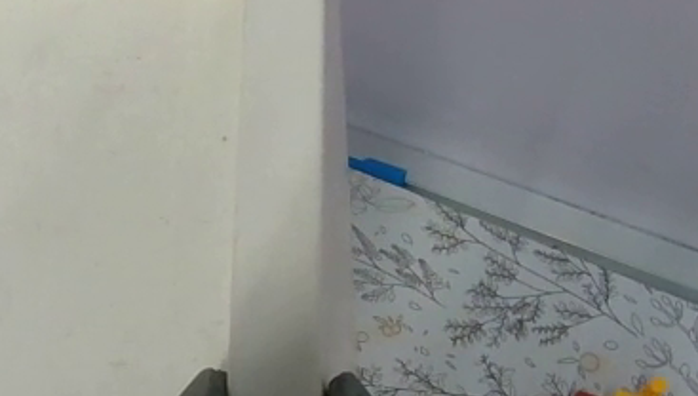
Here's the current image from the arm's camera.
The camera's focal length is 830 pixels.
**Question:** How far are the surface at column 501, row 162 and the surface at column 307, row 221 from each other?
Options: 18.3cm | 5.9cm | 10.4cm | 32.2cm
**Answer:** 32.2cm

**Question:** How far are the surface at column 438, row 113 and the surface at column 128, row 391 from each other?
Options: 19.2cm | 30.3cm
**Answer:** 30.3cm

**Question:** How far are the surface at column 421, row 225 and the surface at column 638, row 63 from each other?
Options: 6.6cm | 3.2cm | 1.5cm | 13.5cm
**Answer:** 13.5cm

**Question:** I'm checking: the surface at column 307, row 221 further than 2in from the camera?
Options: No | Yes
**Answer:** Yes

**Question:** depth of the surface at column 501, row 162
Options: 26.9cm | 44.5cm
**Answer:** 44.5cm

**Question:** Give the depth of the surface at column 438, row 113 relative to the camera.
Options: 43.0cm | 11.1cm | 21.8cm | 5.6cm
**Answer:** 43.0cm

